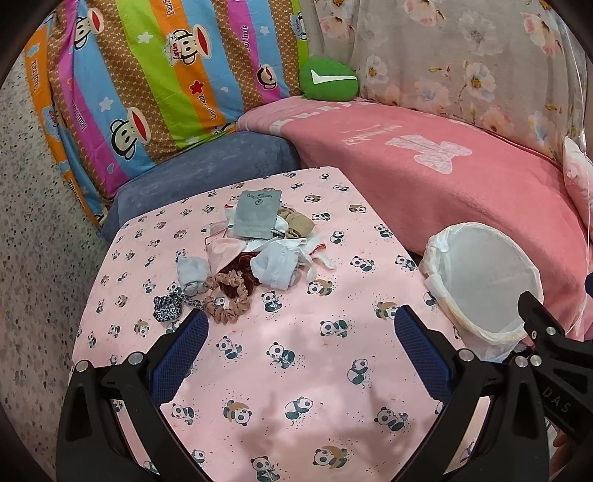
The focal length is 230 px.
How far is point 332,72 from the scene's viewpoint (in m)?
1.044

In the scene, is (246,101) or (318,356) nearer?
(318,356)

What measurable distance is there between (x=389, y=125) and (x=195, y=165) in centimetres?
74.8

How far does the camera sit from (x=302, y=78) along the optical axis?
1086mm

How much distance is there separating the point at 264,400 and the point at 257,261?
0.191m

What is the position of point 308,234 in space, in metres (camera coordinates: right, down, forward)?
(0.010, -0.014, 0.363)

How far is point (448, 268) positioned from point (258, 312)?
38.7cm

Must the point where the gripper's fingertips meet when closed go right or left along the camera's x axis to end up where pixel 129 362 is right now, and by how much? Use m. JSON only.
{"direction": "left", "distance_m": 0.065}

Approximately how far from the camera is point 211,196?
553 millimetres

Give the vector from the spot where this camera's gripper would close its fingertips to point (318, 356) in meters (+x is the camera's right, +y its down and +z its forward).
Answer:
(0.020, 0.101, 0.118)

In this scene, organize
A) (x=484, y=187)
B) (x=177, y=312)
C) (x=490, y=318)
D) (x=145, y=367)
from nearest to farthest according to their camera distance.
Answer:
1. (x=145, y=367)
2. (x=177, y=312)
3. (x=490, y=318)
4. (x=484, y=187)

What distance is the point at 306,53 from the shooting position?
3.343ft

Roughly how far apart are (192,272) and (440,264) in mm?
376

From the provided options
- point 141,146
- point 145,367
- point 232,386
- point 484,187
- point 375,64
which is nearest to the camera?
point 145,367

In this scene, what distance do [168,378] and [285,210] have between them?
364mm

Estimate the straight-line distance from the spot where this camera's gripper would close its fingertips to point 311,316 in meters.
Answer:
0.170

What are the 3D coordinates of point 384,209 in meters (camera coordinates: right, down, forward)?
(0.229, -0.093, 0.598)

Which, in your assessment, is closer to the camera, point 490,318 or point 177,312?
point 177,312

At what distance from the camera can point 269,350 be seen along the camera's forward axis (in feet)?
0.852

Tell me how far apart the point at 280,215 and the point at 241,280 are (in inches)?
5.30

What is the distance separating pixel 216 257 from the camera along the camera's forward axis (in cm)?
34.9

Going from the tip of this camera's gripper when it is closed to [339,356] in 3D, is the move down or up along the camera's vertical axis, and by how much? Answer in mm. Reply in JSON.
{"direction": "down", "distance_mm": 100}

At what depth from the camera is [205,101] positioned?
83.4cm

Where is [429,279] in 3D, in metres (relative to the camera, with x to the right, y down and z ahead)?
(0.182, 0.051, 0.286)

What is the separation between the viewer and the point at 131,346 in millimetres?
264

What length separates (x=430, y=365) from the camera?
0.071 metres

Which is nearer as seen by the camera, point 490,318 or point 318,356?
point 318,356
